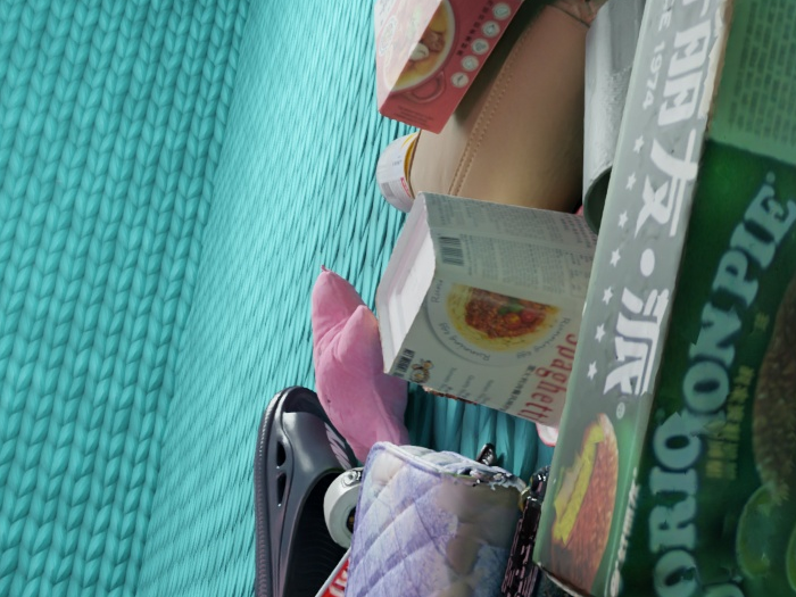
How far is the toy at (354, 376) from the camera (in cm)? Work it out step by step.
Opposite edges: (323, 269), (404, 444)
Real size ≈ 16.2 cm
Size in pixels = √((404 − 323)² + (444 − 269)²) = 193 px
Focal length ≈ 1040 px
Depth = focal length × real size ÷ size in pixels = 1040 × 16.2 ÷ 193 = 87.3 cm
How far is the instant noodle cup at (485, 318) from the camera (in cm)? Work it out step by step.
Opposite edges: (500, 203), (459, 400)
Real size ≈ 10.9 cm
Size in pixels = √((500 − 459)² + (400 − 203)²) = 201 px
Depth = focal length × real size ÷ size in pixels = 1040 × 10.9 ÷ 201 = 56.4 cm
